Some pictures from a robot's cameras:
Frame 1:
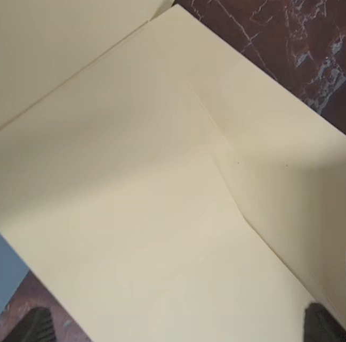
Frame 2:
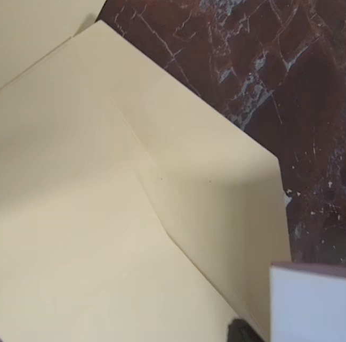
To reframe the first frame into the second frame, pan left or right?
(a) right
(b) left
a
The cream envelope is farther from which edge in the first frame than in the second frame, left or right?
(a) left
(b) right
a
